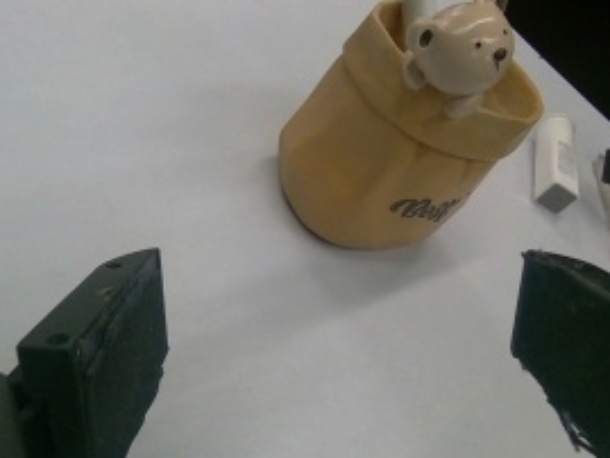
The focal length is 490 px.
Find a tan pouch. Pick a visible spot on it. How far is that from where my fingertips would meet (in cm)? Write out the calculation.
Where the fingertips would meet: pixel (331, 304), depth ≈ 11.4 cm
Tan pouch: pixel (384, 164), depth ≈ 17.6 cm
Ahead = object depth - fingertip depth = 17.6 - 11.4 = 6.2 cm
Right of the fingertips ≈ 2.4 cm
Down from the fingertips ≈ -4.6 cm
Distance = sqrt(ahead^2 + right^2 + down^2) = sqrt(6.2^2 + 2.4^2 + (-4.6)^2) = 8.1 cm
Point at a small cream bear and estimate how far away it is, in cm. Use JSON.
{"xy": [459, 53], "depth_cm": 13.9}
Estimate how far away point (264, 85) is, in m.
0.263
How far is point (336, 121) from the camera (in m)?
0.184
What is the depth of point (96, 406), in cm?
6.7
